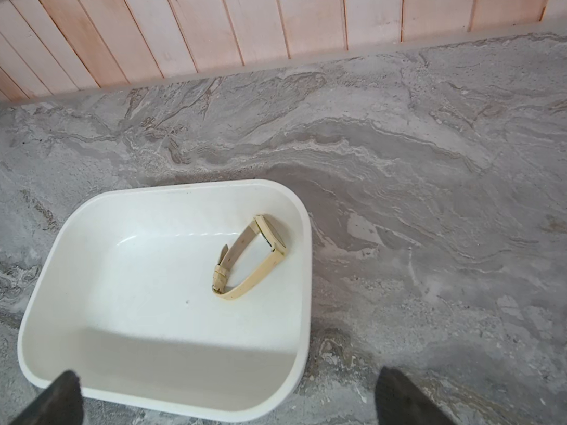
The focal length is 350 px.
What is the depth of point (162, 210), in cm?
35.0
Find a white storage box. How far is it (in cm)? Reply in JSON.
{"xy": [126, 319], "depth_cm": 34.3}
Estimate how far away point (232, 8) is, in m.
0.454
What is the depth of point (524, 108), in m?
0.319
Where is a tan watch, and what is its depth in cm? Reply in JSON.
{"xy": [261, 228], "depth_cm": 30.3}
